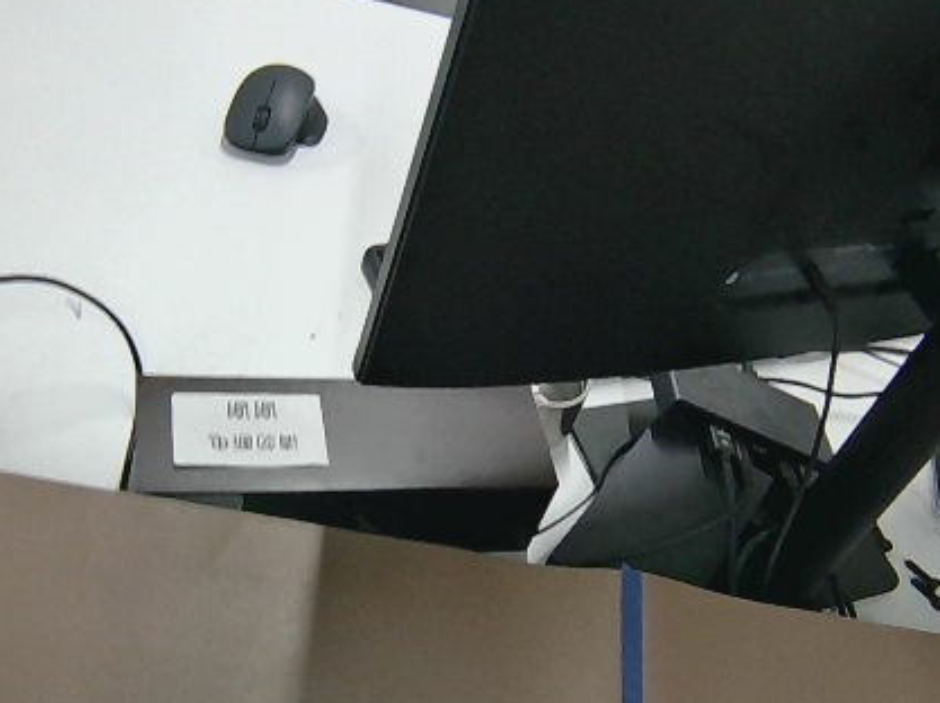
the computer mouse @ x=276, y=113 physical width (millimetres) = 72
farther item, the computer mouse @ x=276, y=113 vs the dark monitor @ x=697, y=98 = computer mouse
